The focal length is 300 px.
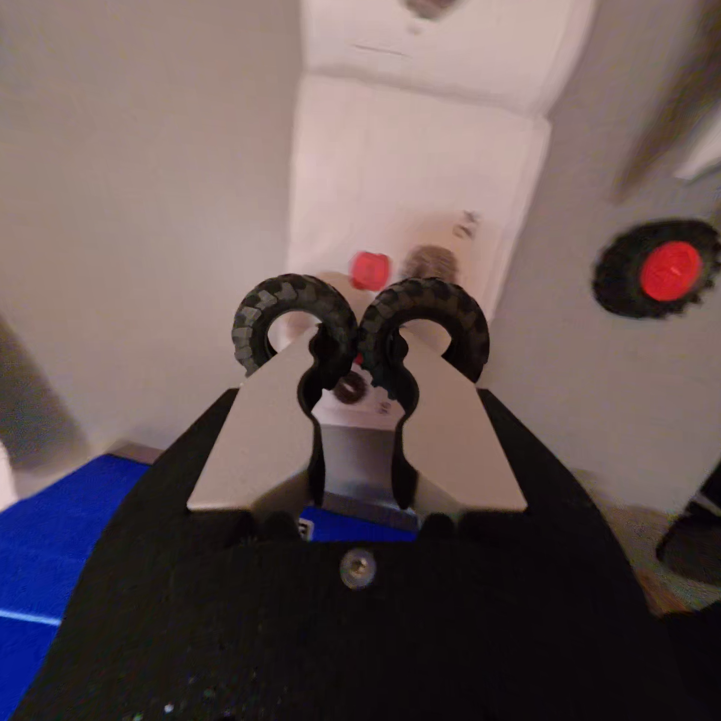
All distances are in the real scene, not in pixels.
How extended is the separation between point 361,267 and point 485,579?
15.8 cm

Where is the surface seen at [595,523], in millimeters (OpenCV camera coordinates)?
(47, 33, 61)

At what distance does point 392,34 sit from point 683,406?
0.966 feet

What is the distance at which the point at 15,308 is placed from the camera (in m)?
0.180

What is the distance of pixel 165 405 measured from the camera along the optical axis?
0.203 meters

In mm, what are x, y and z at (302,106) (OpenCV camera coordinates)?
(-28, -124, 148)

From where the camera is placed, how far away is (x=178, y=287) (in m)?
0.181

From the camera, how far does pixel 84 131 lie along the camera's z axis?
0.156m

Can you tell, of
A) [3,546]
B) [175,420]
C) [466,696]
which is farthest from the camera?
[175,420]

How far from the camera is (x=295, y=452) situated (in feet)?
0.244

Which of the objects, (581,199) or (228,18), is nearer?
(228,18)

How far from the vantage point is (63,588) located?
128 mm

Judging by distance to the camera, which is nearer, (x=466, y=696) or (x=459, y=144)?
(x=466, y=696)

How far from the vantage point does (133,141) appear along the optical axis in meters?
0.158

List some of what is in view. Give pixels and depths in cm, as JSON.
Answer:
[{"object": "open instruction booklet", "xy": [414, 167], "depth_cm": 16.0}, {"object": "red hub", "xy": [663, 269], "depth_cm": 16.7}]

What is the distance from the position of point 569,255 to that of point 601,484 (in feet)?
0.588

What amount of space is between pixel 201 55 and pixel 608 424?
33.3 centimetres

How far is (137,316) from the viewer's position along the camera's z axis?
0.608 ft
